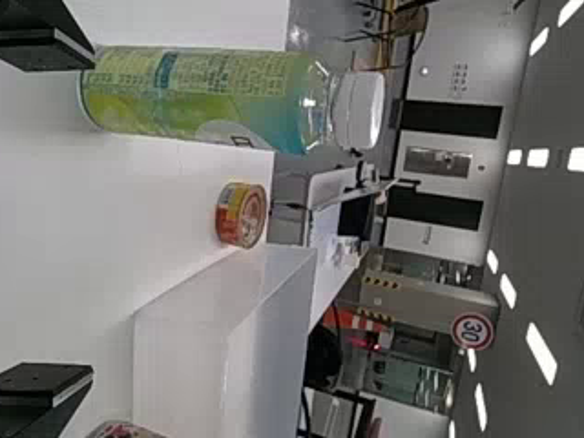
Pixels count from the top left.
Ranking point (x=152, y=83) and point (x=546, y=384) by depth, the farther comes out as point (x=546, y=384).
Judging by eye, point (x=6, y=327) is 23 centimetres from the camera.
From the viewpoint of this photo, point (x=132, y=364) is 35 centimetres away.
The depth at point (x=364, y=108) is 21 centimetres.
Between point (x=234, y=256) and point (x=172, y=201), the greater distance from the camera belongs to point (x=234, y=256).
